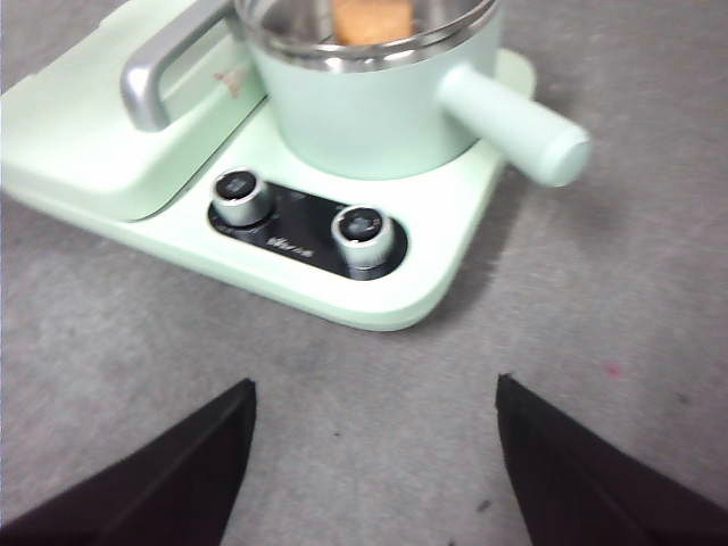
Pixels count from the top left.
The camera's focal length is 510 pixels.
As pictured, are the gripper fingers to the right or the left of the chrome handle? right
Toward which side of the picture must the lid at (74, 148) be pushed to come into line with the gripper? right
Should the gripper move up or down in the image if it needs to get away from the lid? down
